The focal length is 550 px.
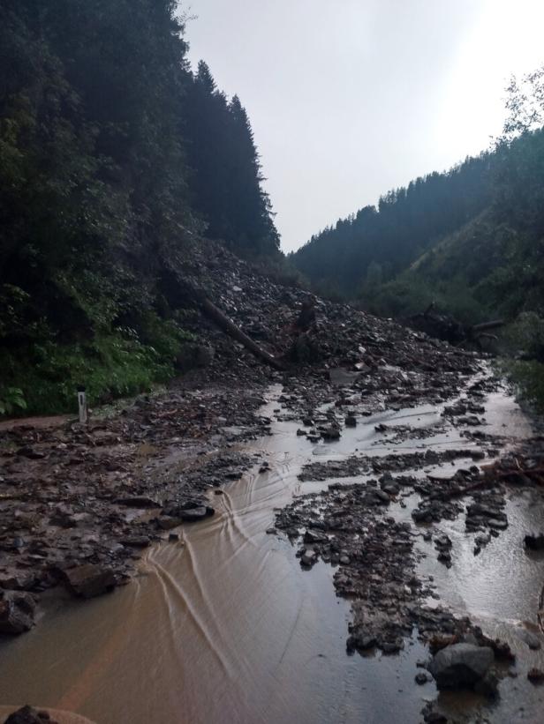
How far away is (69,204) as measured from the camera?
493 inches

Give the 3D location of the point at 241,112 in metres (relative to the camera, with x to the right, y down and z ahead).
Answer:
(-2.78, -22.81, 50.16)

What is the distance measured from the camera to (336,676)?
3543mm

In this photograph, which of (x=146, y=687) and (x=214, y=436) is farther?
(x=214, y=436)

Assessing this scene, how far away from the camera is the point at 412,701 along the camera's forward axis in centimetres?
330

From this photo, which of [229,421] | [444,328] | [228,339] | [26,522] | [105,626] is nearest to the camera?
[105,626]

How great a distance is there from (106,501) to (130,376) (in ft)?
24.4

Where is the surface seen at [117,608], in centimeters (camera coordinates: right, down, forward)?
(-122, 195, 433)

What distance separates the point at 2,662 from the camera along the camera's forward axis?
3.63 meters

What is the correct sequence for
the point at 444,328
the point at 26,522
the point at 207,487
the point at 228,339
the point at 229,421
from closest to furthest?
the point at 26,522
the point at 207,487
the point at 229,421
the point at 228,339
the point at 444,328

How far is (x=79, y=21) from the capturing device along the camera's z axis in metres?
17.4

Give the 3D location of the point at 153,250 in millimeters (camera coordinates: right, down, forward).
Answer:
(-4546, -4259, 21031)

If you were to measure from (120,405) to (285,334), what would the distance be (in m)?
11.5

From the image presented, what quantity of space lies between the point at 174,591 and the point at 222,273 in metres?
26.7

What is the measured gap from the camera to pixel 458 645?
3.54m

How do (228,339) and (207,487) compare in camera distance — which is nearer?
(207,487)

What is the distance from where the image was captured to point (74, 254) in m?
13.4

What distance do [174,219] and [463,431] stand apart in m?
14.1

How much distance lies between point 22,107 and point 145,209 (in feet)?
23.5

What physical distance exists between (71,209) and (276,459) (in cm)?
779

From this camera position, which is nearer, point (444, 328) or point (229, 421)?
point (229, 421)

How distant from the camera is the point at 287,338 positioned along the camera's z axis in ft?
73.6

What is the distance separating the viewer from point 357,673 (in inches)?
140
